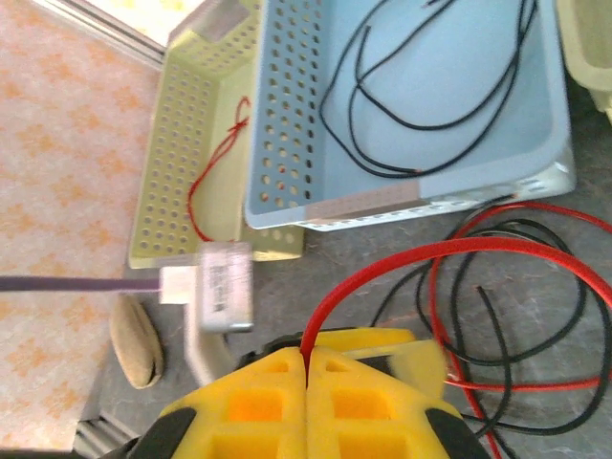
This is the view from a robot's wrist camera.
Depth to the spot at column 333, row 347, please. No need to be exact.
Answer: around 21 cm
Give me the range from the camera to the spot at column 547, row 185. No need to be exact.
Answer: around 20 cm
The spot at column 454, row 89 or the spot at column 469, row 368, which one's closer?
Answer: the spot at column 469, row 368
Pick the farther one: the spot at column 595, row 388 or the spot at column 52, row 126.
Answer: the spot at column 52, row 126
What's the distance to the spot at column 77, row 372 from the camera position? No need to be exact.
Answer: around 65 cm
